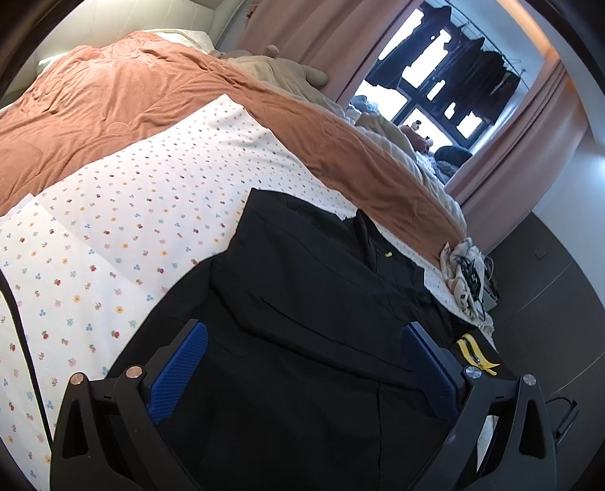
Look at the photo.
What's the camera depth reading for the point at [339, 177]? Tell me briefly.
62.1 centimeters or so.

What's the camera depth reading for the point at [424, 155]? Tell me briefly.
179.2 centimeters or so.

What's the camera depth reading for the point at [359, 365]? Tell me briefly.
25.0 centimeters or so.

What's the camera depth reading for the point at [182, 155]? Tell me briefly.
37.0 centimeters or so.

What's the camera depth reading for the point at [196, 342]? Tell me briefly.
9.7 centimeters or so.

